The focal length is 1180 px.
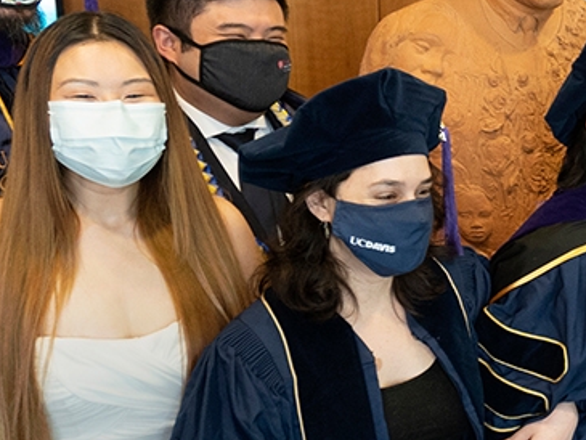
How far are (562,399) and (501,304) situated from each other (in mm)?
227

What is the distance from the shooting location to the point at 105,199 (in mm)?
2215

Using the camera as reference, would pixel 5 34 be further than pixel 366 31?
No

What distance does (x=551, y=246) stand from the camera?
2.36 meters

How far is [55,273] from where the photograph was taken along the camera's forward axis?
213cm

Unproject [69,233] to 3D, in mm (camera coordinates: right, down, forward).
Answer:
(-392, 26, 2176)

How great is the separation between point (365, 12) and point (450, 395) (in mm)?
2935

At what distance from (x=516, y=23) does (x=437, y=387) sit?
4.76 ft

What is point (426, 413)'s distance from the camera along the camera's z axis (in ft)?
6.75

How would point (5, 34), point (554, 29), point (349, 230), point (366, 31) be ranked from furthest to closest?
point (366, 31) → point (554, 29) → point (5, 34) → point (349, 230)

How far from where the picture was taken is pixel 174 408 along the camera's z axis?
7.12 ft

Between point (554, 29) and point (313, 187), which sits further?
point (554, 29)

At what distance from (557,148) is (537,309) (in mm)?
1098

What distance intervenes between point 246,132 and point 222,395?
1059 mm

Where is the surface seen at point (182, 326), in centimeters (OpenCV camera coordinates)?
(-20, 19, 216)

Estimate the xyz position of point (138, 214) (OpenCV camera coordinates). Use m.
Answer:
(-0.28, -0.01, 2.25)

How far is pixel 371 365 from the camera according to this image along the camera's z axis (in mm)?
2006

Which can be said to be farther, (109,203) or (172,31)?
(172,31)

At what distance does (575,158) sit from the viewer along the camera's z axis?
8.24 ft

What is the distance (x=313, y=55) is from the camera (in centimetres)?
478

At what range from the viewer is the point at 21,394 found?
208 centimetres

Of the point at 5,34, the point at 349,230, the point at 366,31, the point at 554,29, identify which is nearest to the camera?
the point at 349,230

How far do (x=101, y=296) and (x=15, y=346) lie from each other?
0.56 ft
